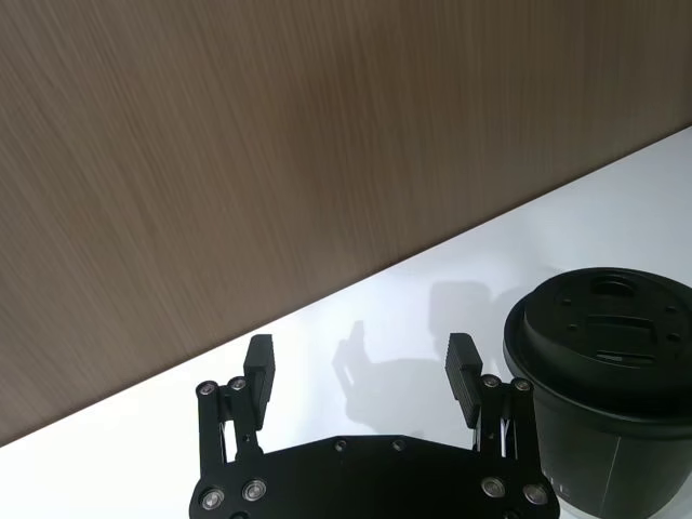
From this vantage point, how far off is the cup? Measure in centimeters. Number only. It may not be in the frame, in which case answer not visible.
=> 14.9
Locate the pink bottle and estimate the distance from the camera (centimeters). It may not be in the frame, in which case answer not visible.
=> not visible
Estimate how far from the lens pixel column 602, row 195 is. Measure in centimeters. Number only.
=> 47.7
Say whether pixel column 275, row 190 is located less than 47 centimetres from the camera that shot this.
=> Yes.
